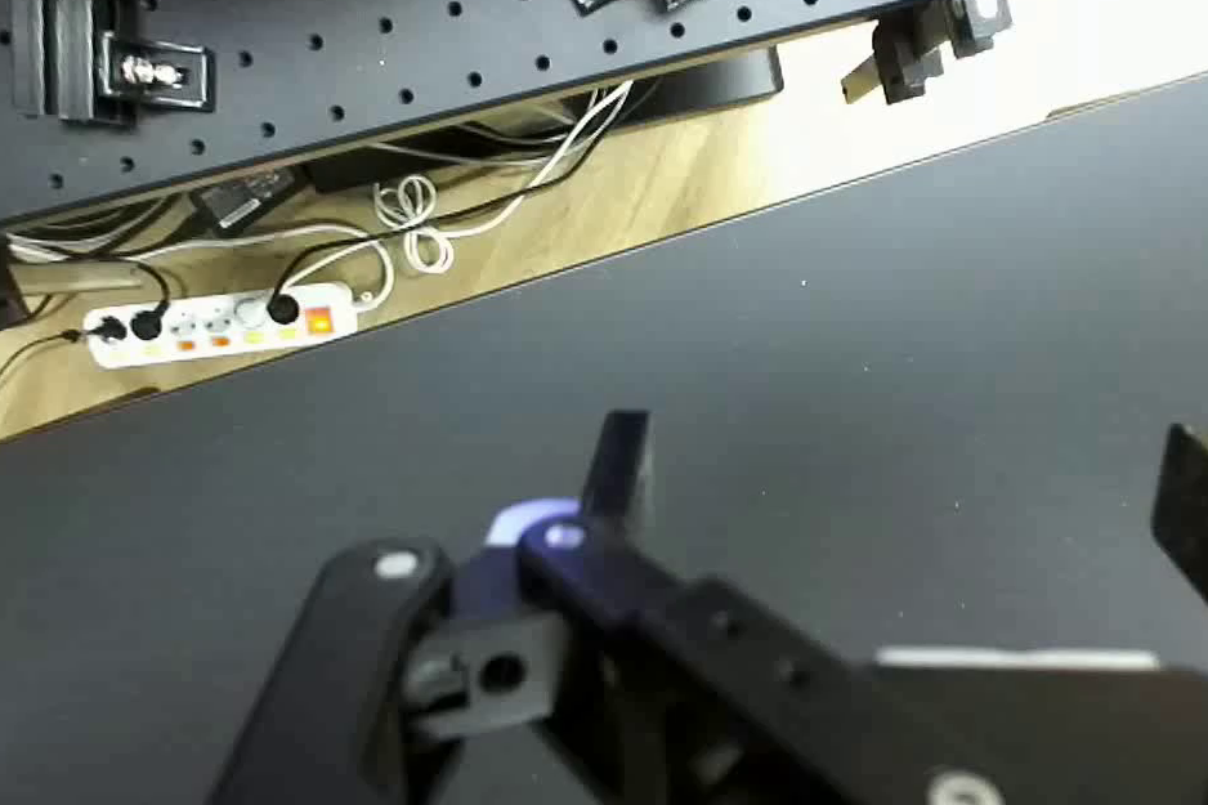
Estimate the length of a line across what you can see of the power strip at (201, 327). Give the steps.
Physical span ≈ 34.0 cm
Endpoints: (87, 341), (359, 310)
Apparent span = sqrt((359 - 87)^2 + (341 - 310)^2) = 274 px
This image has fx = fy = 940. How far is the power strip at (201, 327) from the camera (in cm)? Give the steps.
Distance = focal length * physical span / apparent span = 940 * 34.0 / 274 = 116.6 cm
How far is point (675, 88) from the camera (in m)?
1.330
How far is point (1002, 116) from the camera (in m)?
1.367
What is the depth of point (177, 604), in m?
0.504
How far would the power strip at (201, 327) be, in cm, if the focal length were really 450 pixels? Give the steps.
Distance = focal length * physical span / apparent span = 450 * 34.0 / 274 = 55.8 cm
